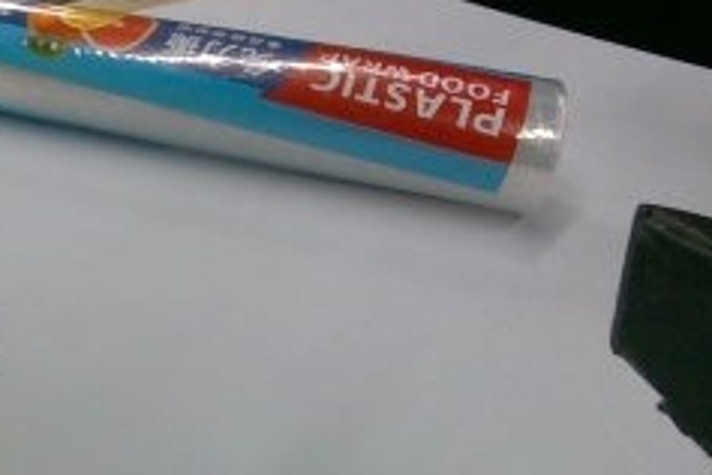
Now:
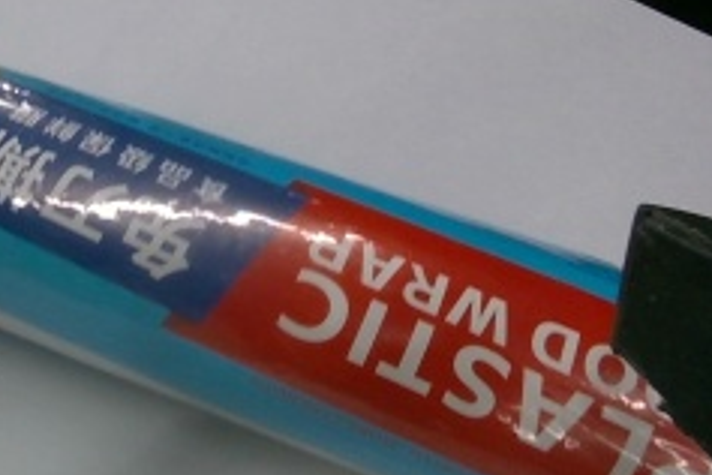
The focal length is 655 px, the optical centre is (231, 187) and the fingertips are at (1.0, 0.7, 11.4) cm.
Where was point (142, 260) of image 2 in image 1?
[248, 70]
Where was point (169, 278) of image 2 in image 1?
[260, 76]
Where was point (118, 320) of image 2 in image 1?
[239, 101]
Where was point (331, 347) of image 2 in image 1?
[333, 91]
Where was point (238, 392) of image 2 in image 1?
[294, 124]
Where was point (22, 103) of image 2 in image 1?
[181, 23]
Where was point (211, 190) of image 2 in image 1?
[274, 45]
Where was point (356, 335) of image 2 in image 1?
[344, 85]
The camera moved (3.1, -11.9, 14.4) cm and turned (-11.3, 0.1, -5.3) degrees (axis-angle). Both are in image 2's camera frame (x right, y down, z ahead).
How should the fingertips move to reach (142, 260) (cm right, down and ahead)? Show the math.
In image 1: (248, 70)
Lens distortion: small
Without the rotation = (248, 70) rotated by (11.3, -0.1, 5.3) degrees = (265, -68)
Parallax in y = -68 - 260 = -328 px
Pixels from centre = -68 - 187 = -255 px
Depth = (focal length * move down - pixels from centre * move ahead) / parallax = (655 * (-11.9) - (-255) * 14.4) / (-328) = (-7794.5 - (-3672)) / (-328) = -4122.5 / (-328) = 12.6 cm
Right of the camera = (x - centre x) * depth / focal length = (142 - 231) * 12.6 / 655 = -1.7 cm
Down from the camera = (y - centre y) * depth / focal length = (260 - 187) * 12.6 / 655 = 1.4 cm
From the fingertips = (right, down, depth) - fingertips = (-1.7, 1.4, 12.6) - (1.0, 0.7, 11.4) = (-2.7, 0.7, 1.2) cm
Would the fingertips close on that exact spot? maybe
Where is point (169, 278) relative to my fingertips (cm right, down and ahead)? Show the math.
In image 1: (260, 76)
Lens distortion: small
Without the rotation = (260, 76) rotated by (11.3, -0.1, 5.3) degrees = (277, -60)
Parallax in y = -60 - 278 = -338 px
Pixels from centre = -60 - 187 = -247 px
Depth = (focal length * move down - pixels from centre * move ahead) / parallax = (655 * (-11.9) - (-247) * 14.4) / (-338) = (-7794.5 - (-3556.8)) / (-338) = -4237.7 / (-338) = 12.5 cm
Right of the camera = (x - centre x) * depth / focal length = (169 - 231) * 12.5 / 655 = -1.2 cm
Down from the camera = (y - centre y) * depth / focal length = (278 - 187) * 12.5 / 655 = 1.7 cm
From the fingertips = (right, down, depth) - fingertips = (-1.2, 1.7, 12.5) - (1.0, 0.7, 11.4) = (-2.2, 1.0, 1.1) cm
Would the fingertips close on that exact spot? maybe
